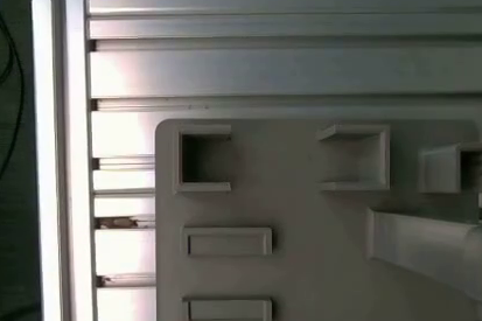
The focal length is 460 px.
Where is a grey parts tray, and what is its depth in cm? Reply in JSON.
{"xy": [265, 200], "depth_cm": 30.6}
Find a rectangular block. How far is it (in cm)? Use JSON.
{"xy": [201, 241], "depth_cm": 29.7}
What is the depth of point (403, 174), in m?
0.309
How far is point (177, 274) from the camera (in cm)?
30.6
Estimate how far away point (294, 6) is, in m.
0.311
